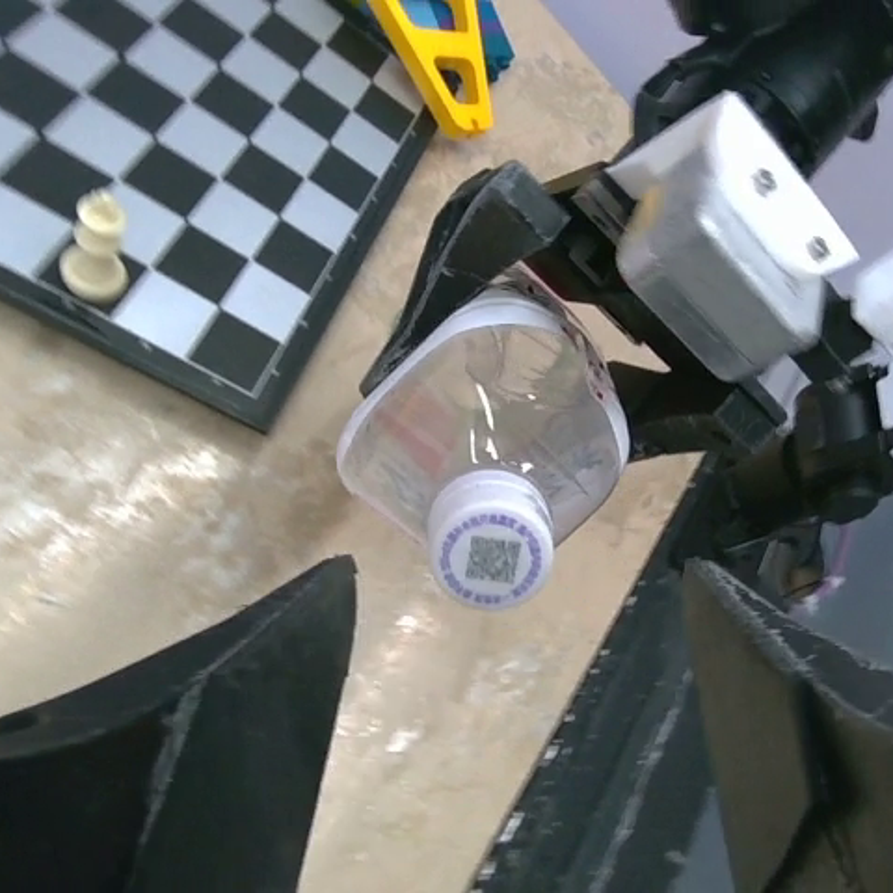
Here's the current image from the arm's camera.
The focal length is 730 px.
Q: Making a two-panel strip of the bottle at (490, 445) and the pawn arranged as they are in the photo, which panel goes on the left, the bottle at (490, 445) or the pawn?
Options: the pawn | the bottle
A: the pawn
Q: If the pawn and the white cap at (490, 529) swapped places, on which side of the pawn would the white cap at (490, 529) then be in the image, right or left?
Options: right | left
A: left
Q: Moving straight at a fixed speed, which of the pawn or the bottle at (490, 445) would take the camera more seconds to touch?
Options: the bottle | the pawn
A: the pawn
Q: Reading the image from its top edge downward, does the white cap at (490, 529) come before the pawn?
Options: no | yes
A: no
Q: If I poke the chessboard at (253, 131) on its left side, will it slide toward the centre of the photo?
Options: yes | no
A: yes
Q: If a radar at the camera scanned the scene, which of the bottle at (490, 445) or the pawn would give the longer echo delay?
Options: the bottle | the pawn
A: the pawn
